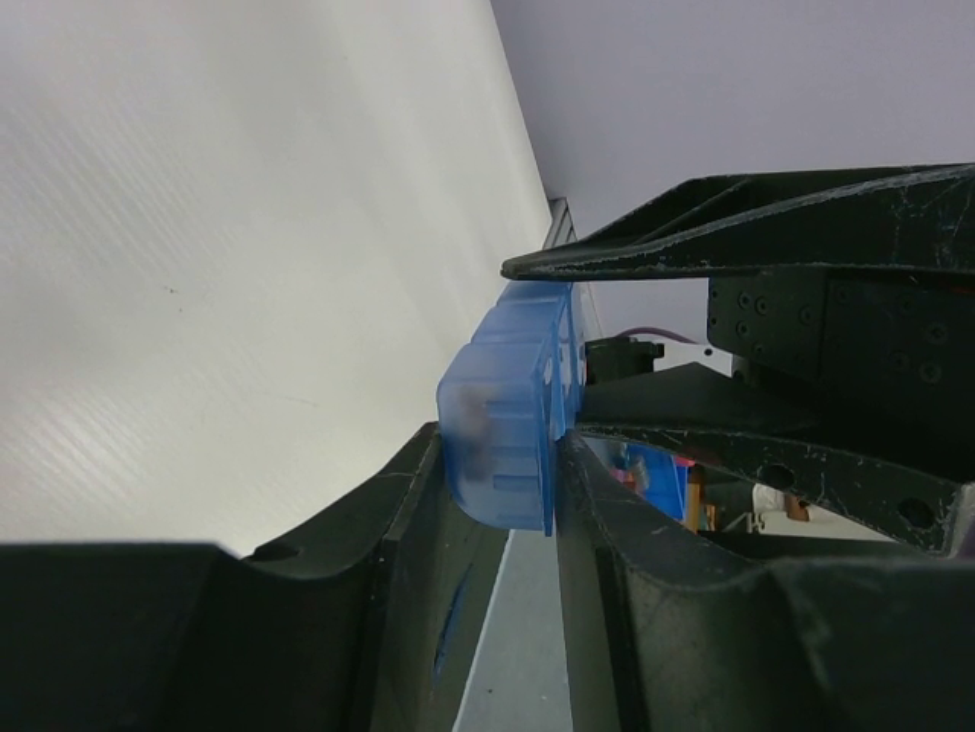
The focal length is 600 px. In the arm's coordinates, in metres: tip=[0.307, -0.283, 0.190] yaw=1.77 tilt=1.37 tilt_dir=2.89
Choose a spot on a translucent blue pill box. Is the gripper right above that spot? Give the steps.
Translucent blue pill box: at (509, 392)
Where the gripper would land: (85, 460)
Offset right in the picture ≈ -0.027 m, ignoring height (the point only appears right of the landing spot because of the viewpoint)
Offset up in the picture ≈ 0.008 m
Picture right, in the arm's axes = (cos(yaw), sin(yaw)) = (cos(1.77), sin(1.77)) = (-0.198, 0.980)
Picture up, in the arm's axes = (-sin(yaw), cos(yaw)) = (-0.980, -0.198)
Move = offset right · picture right + offset up · picture up = -0.027 · (-0.198, 0.980) + 0.008 · (-0.980, -0.198) = (-0.002, -0.028) m
Target = tip + move = (0.307, -0.283) + (-0.002, -0.028) = (0.305, -0.311) m
Distance to move = √((-0.002)² + (-0.028)²) = 0.028 m
Lined up (within 0.02 m)? 0.028 ≥ 0.02, so no
